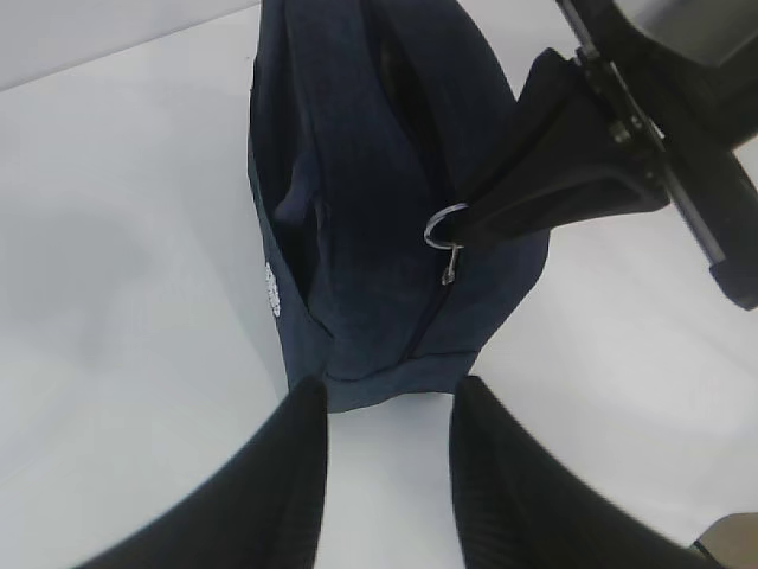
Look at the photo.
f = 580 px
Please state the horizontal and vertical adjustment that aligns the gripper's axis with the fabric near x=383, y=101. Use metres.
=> 0.002 to the left / 0.046 up
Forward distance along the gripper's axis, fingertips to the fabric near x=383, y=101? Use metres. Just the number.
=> 0.186
